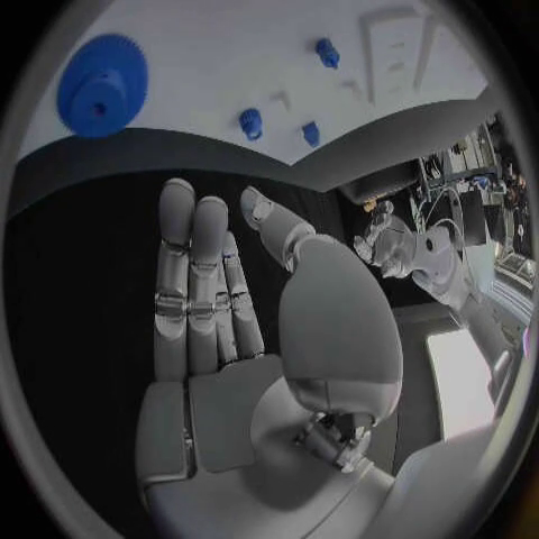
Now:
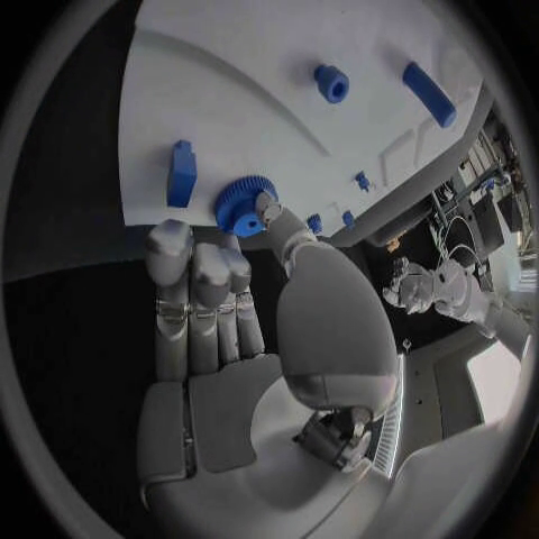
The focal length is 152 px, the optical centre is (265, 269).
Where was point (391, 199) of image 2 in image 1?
[376, 138]
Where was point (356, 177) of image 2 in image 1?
[319, 53]
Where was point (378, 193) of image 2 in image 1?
[361, 112]
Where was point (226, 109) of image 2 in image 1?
out of view
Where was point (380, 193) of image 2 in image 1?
[362, 113]
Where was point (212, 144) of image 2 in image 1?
out of view
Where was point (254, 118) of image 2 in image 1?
out of view
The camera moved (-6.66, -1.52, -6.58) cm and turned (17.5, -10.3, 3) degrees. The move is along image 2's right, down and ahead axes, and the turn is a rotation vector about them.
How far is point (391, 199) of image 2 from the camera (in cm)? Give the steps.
In image 1: (376, 138)
Lens distortion: too large to triangulate
Estimated depth ≈ 29.4 cm
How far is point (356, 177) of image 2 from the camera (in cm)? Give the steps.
In image 1: (319, 53)
Lens distortion: too large to triangulate
Estimated depth ≈ 15.7 cm
